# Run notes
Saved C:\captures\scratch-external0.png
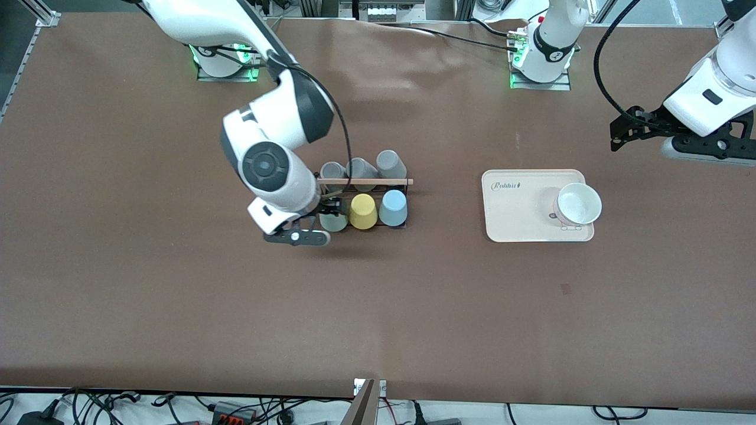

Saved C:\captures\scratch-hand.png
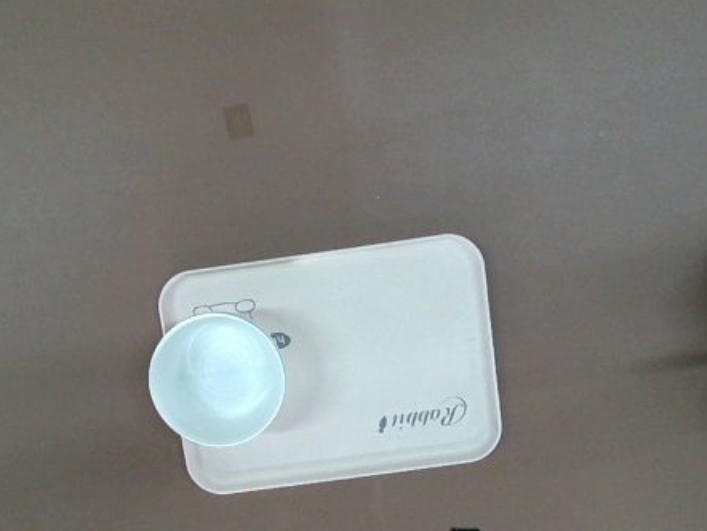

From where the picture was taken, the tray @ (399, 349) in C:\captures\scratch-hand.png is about 58.9 centimetres away.
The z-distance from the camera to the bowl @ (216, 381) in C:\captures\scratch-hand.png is 56.8 centimetres.
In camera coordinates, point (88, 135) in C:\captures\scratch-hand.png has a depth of 56.4 centimetres.
